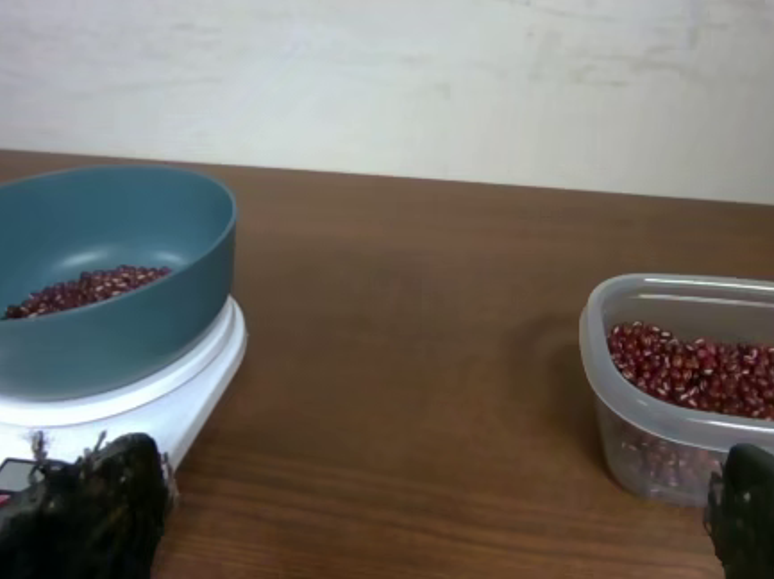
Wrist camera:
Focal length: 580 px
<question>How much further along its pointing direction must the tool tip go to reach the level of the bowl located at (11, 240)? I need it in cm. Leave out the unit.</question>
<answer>24.3</answer>
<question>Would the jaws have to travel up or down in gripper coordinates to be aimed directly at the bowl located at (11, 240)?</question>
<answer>down</answer>
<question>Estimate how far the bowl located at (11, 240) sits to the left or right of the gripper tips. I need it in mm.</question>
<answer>left: 261</answer>
